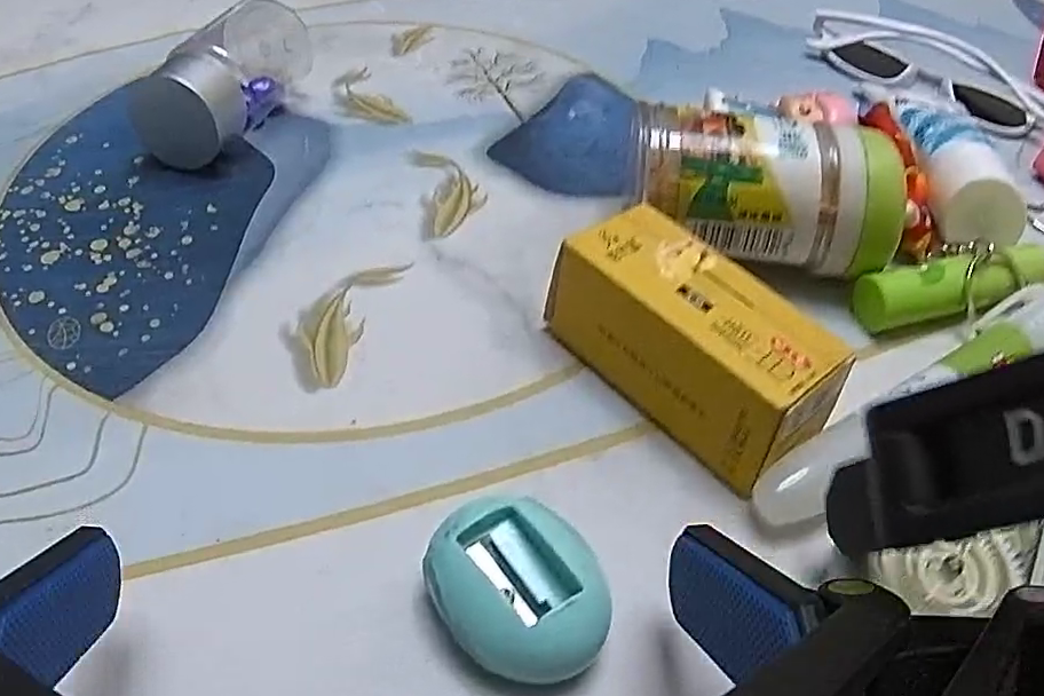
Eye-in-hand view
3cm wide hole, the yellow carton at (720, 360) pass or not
No
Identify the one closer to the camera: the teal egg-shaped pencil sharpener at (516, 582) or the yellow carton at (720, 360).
teal egg-shaped pencil sharpener
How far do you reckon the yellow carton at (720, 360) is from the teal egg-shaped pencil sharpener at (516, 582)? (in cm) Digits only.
6.7
